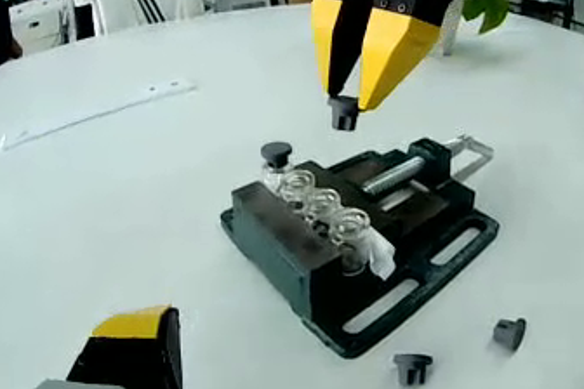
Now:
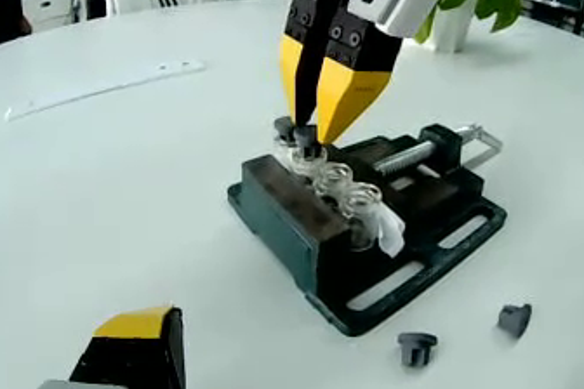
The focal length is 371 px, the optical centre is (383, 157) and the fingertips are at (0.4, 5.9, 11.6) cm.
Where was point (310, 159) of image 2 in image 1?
[298, 186]
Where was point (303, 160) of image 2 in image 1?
[291, 187]
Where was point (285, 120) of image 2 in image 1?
[273, 145]
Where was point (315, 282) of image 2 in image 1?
[309, 308]
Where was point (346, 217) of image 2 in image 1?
[336, 244]
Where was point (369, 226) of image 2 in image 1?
[359, 251]
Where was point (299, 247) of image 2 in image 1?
[292, 275]
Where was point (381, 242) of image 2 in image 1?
[372, 265]
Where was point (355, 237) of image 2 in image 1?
[347, 261]
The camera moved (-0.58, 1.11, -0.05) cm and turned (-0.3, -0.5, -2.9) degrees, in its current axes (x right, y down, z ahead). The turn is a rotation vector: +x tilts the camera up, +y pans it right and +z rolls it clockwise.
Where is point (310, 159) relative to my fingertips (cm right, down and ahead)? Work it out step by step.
Same point in image 1: (298, 186)
Lens distortion: small
With the camera's turn undone = (298, 186) rotated by (0.3, 0.5, 2.9) degrees = (300, 180)
Disparity in y = 180 - 159 = 21 px
Pixels from centre = 180 - 157 = 23 px
Depth = (focal length · move down - pixels from centre · move ahead) / disparity = (371 · 1.11 - 23 · (-0.05)) / 21 = (411.81 - (-1.15)) / 21 = 412.96 / 21 = 19.7 cm
Right of the camera = (x - centre x) · depth / focal length = (310 - 383) · 19.7 / 371 = -3.9 cm
Down from the camera = (y - centre y) · depth / focal length = (159 - 157) · 19.7 / 371 = 0.1 cm
From the fingertips = (right, down, depth) - fingertips = (-3.9, 0.1, 19.7) - (0.4, 5.9, 11.6) = (-4.3, -5.8, 8.1) cm
Between the fingers? no
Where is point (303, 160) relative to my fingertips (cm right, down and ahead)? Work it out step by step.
Same point in image 1: (291, 187)
Lens distortion: small
With the camera's turn undone = (291, 187) rotated by (0.3, 0.5, 2.9) degrees = (293, 180)
Disparity in y = 180 - 160 = 20 px
Pixels from centre = 180 - 157 = 23 px
Depth = (focal length · move down - pixels from centre · move ahead) / disparity = (371 · 1.11 - 23 · (-0.05)) / 20 = (411.81 - (-1.15)) / 20 = 412.96 / 20 = 20.6 cm
Right of the camera = (x - centre x) · depth / focal length = (303 - 383) · 20.6 / 371 = -4.4 cm
Down from the camera = (y - centre y) · depth / focal length = (160 - 157) · 20.6 / 371 = 0.2 cm
From the fingertips = (right, down, depth) - fingertips = (-4.4, 0.2, 20.6) - (0.4, 5.9, 11.6) = (-4.8, -5.7, 9.0) cm
Between the fingers? no
